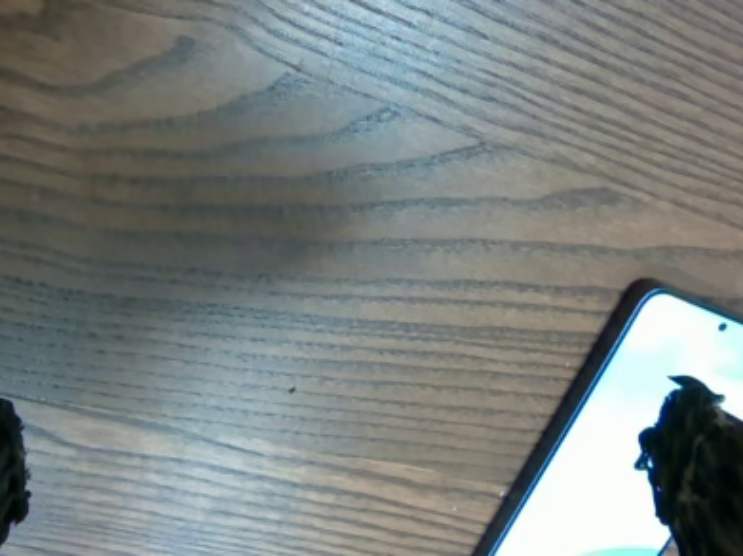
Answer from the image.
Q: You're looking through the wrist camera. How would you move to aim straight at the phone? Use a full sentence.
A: Centering the claw on the phone means moving it 10.1 cm to the right and 13.8 cm down.
